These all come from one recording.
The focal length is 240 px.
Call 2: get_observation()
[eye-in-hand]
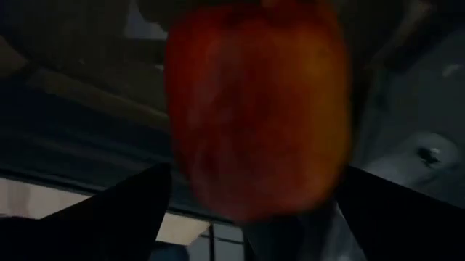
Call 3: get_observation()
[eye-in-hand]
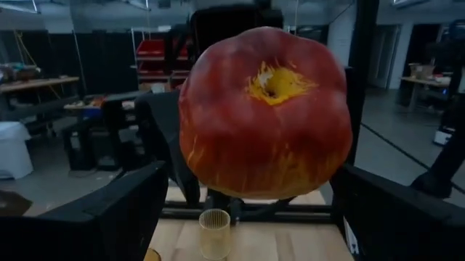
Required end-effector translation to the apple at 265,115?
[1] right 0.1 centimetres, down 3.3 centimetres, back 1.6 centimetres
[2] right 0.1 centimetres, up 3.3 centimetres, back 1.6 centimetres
[2] right 0.1 centimetres, up 3.3 centimetres, back 1.6 centimetres
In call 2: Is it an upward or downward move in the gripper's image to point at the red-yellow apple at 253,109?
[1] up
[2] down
[1] up
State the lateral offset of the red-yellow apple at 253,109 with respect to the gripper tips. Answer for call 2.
left 0.4 centimetres
